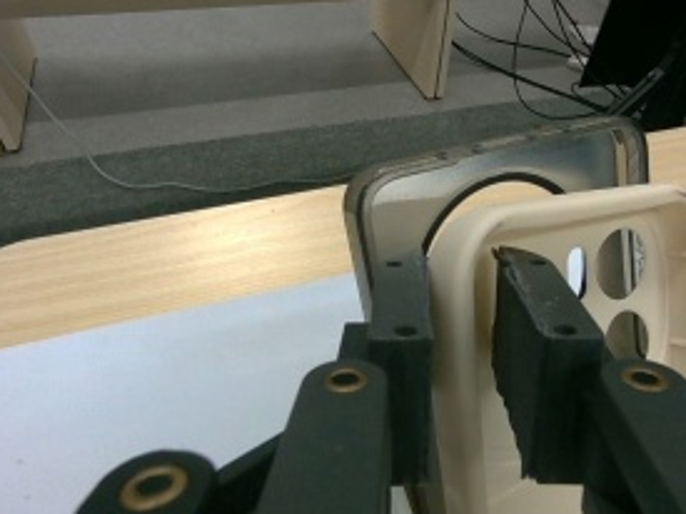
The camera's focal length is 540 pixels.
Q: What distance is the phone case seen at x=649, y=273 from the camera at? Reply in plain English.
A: The camera is separated from the phone case seen at x=649, y=273 by 12 centimetres.
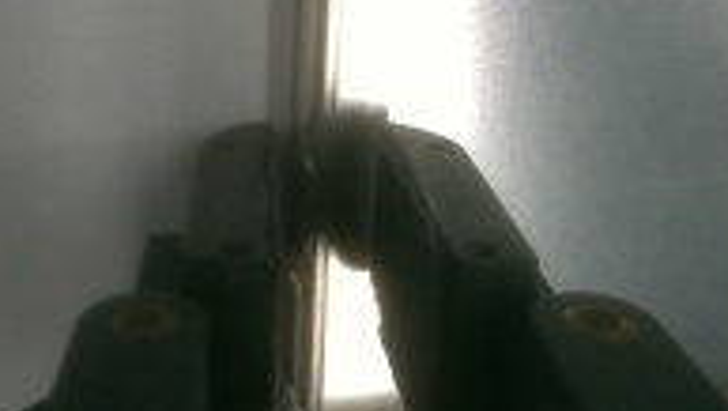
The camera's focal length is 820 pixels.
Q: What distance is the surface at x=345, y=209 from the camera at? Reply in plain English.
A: The camera is separated from the surface at x=345, y=209 by 10 centimetres.
